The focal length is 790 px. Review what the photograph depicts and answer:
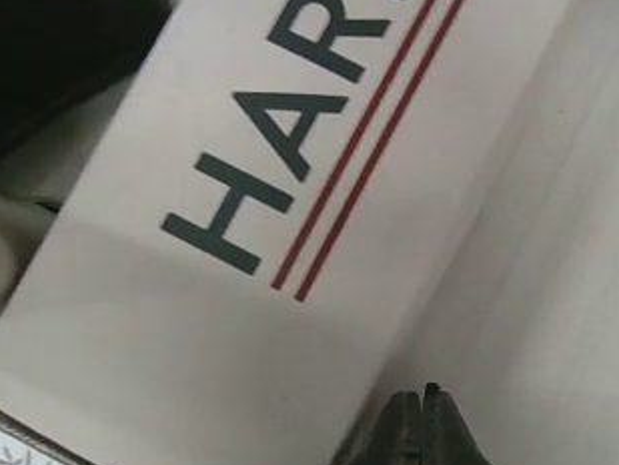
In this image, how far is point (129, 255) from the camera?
12.4cm

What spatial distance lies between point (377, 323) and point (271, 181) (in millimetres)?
27

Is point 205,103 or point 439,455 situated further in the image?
point 205,103

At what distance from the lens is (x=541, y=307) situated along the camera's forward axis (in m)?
0.150

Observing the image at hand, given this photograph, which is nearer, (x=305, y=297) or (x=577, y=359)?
(x=305, y=297)

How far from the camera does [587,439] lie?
0.145m

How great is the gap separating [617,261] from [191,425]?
0.287ft

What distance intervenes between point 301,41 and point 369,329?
0.151 feet

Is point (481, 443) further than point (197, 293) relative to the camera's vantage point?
Yes

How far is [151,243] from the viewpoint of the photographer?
12.4 centimetres

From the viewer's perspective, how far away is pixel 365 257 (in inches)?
4.74

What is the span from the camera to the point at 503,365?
0.149m

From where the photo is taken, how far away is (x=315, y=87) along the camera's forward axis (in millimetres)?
125

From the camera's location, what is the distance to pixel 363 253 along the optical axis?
0.396ft

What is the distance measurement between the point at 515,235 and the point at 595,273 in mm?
18

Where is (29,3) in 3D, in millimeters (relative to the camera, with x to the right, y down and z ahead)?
(-47, -38, 145)

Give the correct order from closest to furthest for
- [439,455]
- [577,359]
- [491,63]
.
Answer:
[439,455], [491,63], [577,359]

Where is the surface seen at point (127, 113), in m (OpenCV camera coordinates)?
(-0.028, -0.018, 0.129)

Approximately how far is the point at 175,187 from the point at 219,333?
0.023 meters

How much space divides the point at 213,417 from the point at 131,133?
1.78 inches

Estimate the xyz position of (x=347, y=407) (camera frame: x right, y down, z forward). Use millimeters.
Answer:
(6, 26, 117)

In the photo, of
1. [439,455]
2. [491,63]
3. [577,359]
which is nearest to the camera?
[439,455]

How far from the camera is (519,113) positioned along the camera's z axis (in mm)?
126
